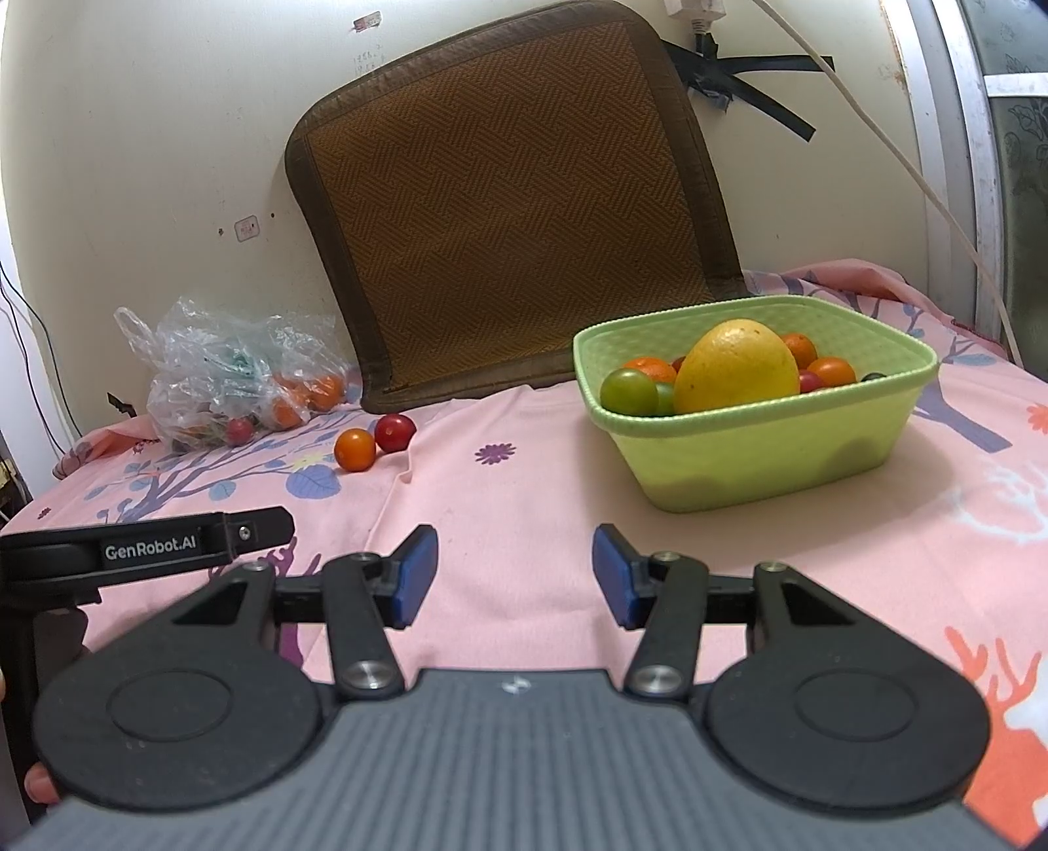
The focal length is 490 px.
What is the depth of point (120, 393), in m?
0.592
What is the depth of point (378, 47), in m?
0.374
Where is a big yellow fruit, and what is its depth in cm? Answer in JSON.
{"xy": [740, 364], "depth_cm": 19.3}
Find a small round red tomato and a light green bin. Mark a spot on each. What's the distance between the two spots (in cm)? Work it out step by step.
Small round red tomato: at (394, 429), depth ≈ 32.5 cm
Light green bin: at (729, 456), depth ≈ 17.8 cm
Difference in the image plane ≈ 16.4 cm
Depth difference = 32.5 - 17.8 = 14.7 cm
Total distance = √(difference in the image plane² + depth difference²) = √(16.4² + 14.7²) = 22.0 cm
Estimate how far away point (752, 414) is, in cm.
16.2
